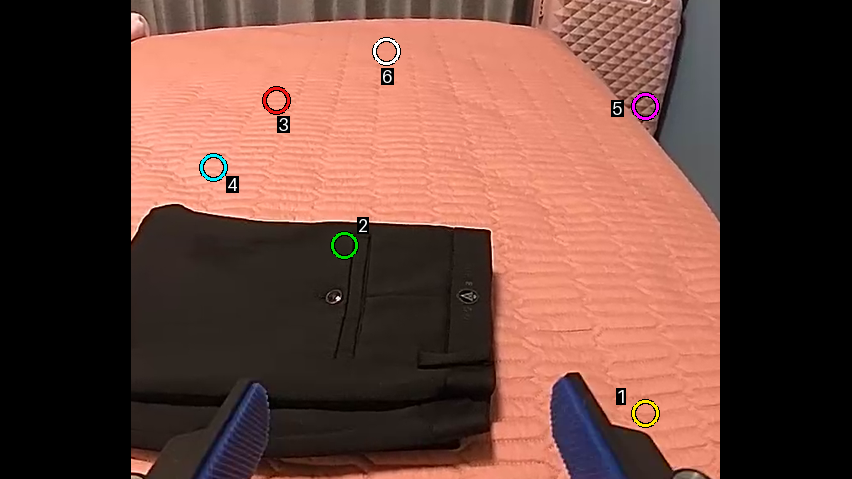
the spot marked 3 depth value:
82.8 centimeters
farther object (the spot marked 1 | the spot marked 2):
the spot marked 2
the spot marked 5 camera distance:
152.7 centimeters
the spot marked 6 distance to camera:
105.1 centimeters
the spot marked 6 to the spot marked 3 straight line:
32.4 centimeters
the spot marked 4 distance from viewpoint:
64.6 centimeters
